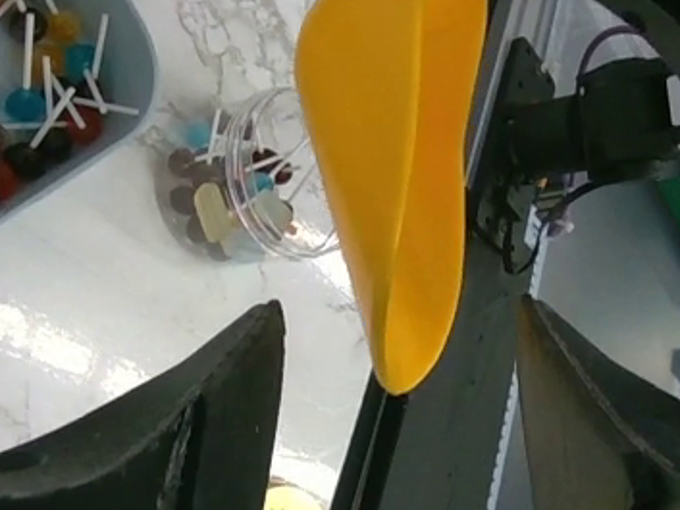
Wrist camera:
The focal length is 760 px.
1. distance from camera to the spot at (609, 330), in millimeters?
The spot at (609, 330) sits about 748 mm away.
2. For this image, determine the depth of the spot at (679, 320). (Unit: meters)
Looks like 0.902 m.
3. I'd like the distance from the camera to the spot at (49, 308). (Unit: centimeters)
I'd estimate 32.4 cm.
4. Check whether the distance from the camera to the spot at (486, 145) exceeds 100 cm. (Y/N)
N
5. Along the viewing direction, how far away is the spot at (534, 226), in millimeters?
That's 645 mm.
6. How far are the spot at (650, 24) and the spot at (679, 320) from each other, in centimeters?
Somewhere around 78.0 cm.
